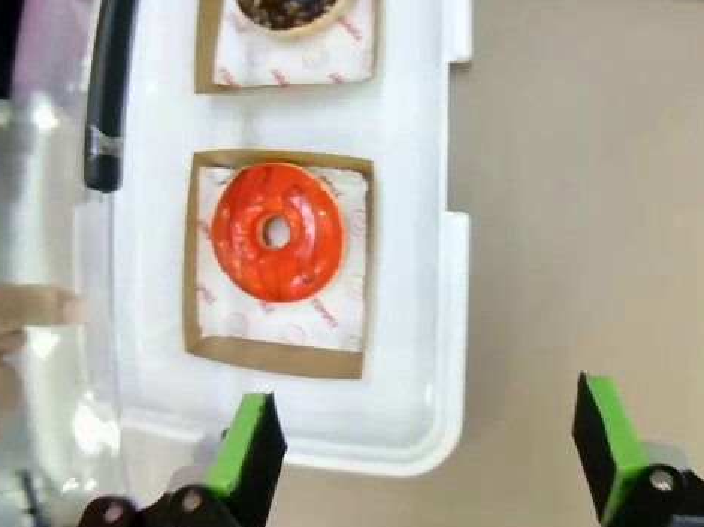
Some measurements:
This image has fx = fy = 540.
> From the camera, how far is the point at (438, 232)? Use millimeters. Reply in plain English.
It's 355 mm away.
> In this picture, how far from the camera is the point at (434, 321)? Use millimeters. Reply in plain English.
Roughly 361 mm.
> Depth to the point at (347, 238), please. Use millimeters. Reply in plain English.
Close to 366 mm.
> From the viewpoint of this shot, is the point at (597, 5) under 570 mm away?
yes
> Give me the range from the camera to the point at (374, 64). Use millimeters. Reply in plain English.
That's 352 mm.
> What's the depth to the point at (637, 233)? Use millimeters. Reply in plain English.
Looks like 333 mm.
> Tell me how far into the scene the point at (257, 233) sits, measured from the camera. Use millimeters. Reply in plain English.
357 mm or so.
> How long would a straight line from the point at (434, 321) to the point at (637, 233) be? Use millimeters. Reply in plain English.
About 153 mm, straight-line.
